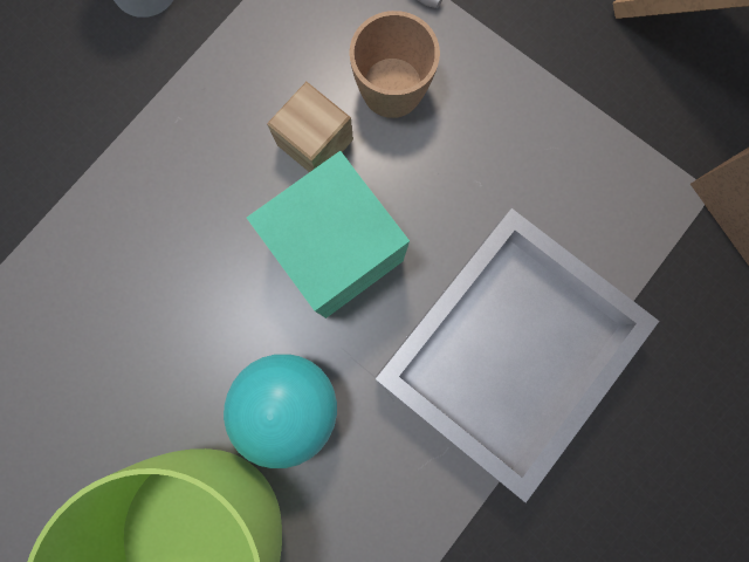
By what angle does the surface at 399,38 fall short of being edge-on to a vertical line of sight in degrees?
About 8°

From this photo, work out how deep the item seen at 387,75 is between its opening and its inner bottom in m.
About 0.03 m

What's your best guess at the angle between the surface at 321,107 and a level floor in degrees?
About 0°

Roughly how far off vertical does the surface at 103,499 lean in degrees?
About 3°

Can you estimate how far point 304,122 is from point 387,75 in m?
About 0.07 m

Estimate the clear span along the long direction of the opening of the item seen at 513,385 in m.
About 0.10 m

